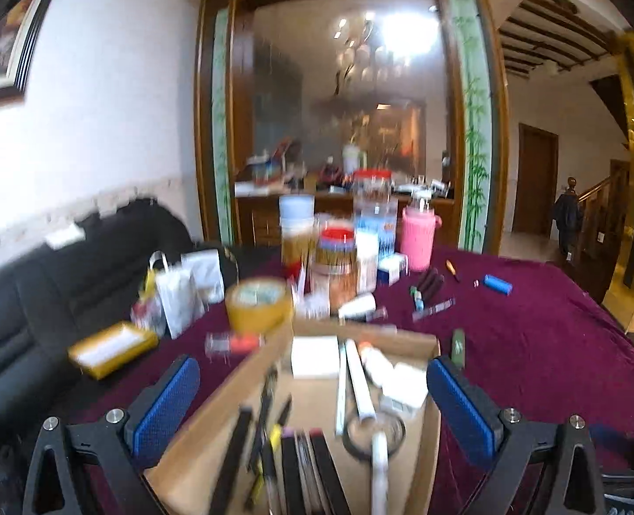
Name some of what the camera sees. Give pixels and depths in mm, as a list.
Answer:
- blue lighter (496, 284): 505 mm
- yellow case (112, 350): 697 mm
- white tube (359, 383): 252 mm
- white block (315, 356): 310 mm
- pink bottle (418, 238): 580 mm
- purple tablecloth (534, 355): 297 mm

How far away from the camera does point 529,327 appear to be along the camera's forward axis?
1.197ft

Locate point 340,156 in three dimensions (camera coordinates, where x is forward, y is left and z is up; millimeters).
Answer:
(1458, -132, 576)

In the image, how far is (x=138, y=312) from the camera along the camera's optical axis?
88.6cm

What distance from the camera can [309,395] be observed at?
269 millimetres

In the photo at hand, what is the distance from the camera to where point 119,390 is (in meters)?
0.247

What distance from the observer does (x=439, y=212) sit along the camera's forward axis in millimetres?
1231

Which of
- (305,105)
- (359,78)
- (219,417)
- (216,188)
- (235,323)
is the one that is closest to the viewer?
(219,417)

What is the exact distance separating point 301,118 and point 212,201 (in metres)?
0.773

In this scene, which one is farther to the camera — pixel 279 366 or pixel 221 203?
pixel 221 203

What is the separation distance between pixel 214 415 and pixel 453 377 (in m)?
0.230

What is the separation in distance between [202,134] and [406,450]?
176.8cm

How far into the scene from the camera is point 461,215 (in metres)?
1.216

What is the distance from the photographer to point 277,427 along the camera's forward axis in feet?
0.736

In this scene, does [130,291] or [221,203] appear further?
[221,203]

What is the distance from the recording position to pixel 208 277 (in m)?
1.108

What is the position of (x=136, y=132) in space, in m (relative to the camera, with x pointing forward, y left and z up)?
(1.197, 1.046, 0.755)
